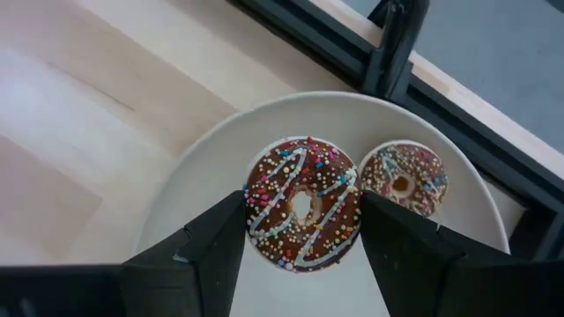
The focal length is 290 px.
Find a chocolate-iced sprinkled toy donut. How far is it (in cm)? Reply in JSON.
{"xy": [302, 165], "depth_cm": 9.7}
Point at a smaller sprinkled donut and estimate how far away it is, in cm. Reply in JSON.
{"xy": [402, 170], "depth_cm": 15.4}
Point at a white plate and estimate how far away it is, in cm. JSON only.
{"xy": [351, 119], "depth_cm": 15.5}
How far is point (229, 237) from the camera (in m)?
0.079
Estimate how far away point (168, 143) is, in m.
0.170
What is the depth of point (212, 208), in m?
0.089
